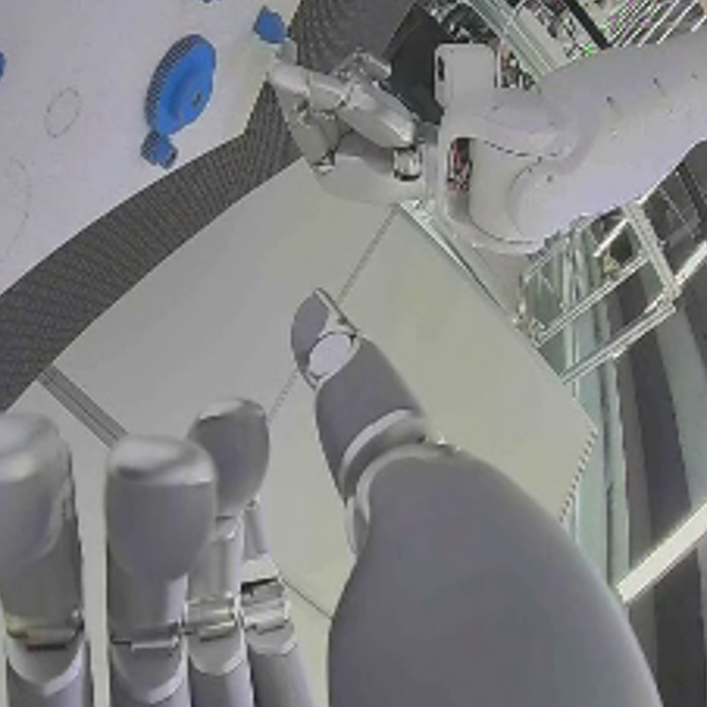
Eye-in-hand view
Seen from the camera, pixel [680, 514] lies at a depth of 6.4 ft.
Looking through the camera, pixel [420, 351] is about 4.0 ft away.
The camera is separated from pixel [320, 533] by 3.3 ft.
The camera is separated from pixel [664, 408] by 8.1 ft.
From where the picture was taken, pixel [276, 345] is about 3.6 ft away.
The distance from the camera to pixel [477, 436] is 4.0 ft.
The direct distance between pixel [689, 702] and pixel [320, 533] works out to 6.7 ft.
